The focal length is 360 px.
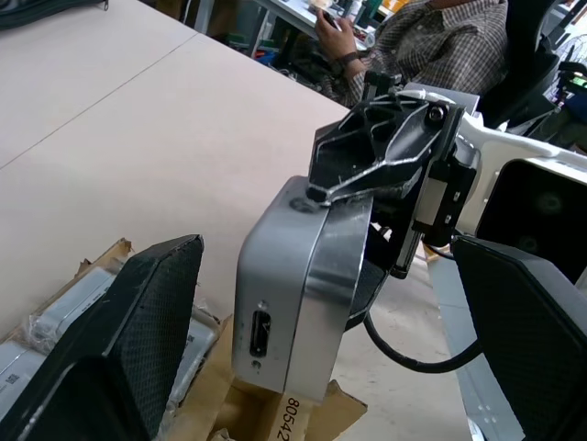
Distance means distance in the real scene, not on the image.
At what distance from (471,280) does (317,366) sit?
1.73 inches

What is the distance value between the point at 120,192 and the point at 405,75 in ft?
2.85

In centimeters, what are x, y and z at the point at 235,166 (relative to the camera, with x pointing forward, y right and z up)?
(37.7, -6.0, 5.7)

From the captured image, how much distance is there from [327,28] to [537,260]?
37.85 inches

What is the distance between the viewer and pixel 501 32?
0.84 meters

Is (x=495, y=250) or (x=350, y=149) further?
(x=350, y=149)

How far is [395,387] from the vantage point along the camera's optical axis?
0.26 m

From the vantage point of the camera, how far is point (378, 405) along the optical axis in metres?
0.24

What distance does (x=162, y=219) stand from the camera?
286 mm

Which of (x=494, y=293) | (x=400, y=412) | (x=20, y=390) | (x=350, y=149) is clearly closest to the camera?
(x=494, y=293)

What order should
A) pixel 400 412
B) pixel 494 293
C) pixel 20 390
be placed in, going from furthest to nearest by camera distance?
pixel 400 412, pixel 20 390, pixel 494 293

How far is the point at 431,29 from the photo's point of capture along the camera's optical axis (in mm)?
938

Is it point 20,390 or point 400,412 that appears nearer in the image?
point 20,390

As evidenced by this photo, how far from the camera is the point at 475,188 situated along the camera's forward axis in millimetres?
146

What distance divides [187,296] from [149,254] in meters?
0.02

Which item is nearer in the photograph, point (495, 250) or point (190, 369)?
point (495, 250)

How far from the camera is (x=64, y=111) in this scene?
0.33m

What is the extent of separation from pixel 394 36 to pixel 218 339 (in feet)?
3.47

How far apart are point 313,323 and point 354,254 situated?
0.02 m

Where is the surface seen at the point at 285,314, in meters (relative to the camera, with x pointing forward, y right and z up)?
(0.084, -0.002, -0.022)

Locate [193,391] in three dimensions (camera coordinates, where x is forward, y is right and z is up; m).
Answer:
(0.170, -0.047, -0.081)

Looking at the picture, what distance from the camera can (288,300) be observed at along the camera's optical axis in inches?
3.25

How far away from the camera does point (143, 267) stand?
0.07 meters
